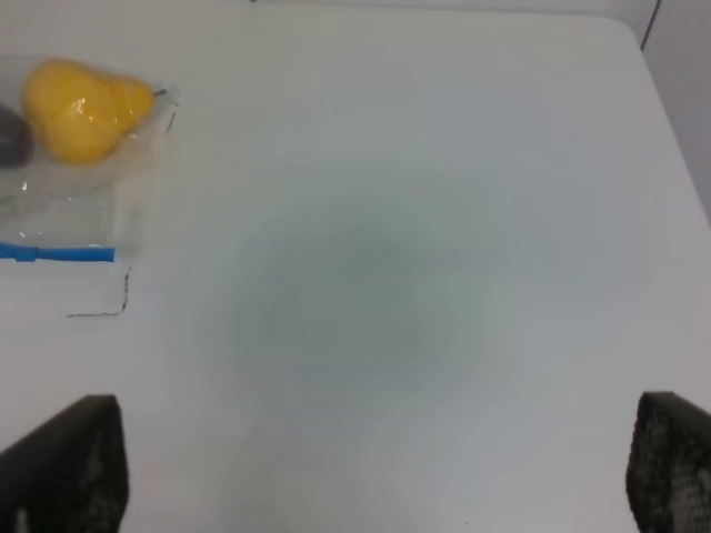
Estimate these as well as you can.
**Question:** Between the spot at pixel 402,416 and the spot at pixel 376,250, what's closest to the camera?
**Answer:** the spot at pixel 402,416

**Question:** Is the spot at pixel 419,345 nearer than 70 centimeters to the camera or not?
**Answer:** yes

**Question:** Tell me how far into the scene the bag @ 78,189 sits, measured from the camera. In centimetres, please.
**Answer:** 50.4 centimeters

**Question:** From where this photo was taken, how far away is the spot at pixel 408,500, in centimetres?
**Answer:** 35.7 centimeters

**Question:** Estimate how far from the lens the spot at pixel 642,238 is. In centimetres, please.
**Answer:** 48.4 centimeters

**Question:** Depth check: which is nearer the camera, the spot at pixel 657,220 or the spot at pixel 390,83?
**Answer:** the spot at pixel 657,220

